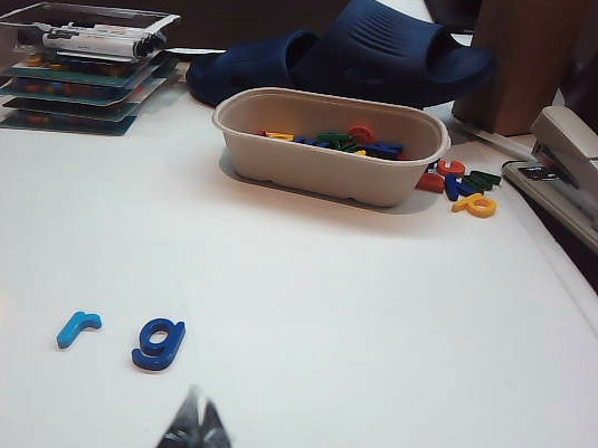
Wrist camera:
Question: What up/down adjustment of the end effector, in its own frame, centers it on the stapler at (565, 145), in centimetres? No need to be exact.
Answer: 7 centimetres down

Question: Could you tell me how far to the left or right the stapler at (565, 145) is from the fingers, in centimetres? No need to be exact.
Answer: 24 centimetres right

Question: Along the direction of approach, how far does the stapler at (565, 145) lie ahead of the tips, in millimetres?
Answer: 301 millimetres

